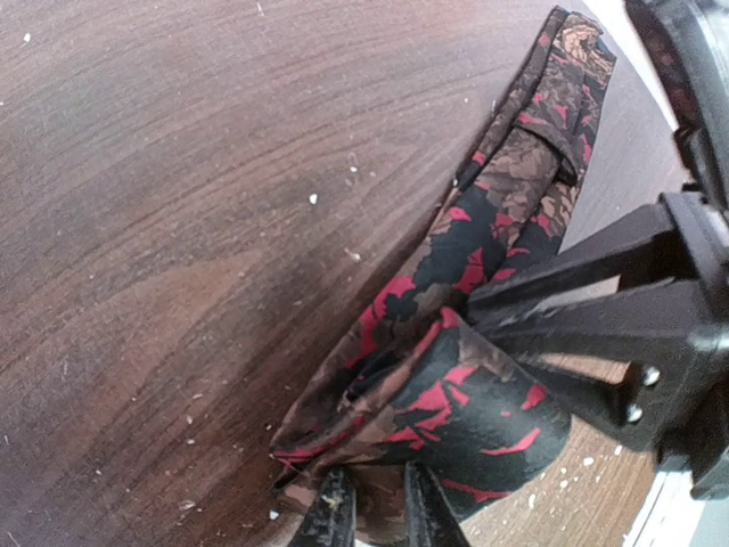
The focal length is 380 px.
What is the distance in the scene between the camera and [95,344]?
0.094 metres

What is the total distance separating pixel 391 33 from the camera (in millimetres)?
169

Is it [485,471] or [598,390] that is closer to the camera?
[485,471]

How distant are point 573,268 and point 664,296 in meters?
0.036

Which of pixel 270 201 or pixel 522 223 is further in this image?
pixel 522 223

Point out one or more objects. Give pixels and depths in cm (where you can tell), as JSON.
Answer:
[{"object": "tie", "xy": [478, 342]}, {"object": "worktop", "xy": [171, 228], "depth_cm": 11.1}]

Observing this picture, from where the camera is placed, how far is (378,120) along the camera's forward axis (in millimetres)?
154

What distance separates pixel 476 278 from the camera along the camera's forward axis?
0.467ft

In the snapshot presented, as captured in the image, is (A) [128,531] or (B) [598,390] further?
(B) [598,390]

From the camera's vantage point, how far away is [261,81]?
134 millimetres

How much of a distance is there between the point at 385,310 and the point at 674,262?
0.098 metres

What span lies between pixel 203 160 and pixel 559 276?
128 mm

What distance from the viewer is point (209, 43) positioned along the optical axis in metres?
0.127

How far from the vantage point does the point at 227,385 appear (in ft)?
0.359

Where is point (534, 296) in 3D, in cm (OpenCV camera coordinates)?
(5.6, 0.4, 12.6)

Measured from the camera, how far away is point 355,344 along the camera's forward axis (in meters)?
0.123

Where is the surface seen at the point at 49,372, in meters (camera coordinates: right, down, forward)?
(-0.100, 0.027, 0.086)

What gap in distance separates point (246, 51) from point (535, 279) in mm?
145
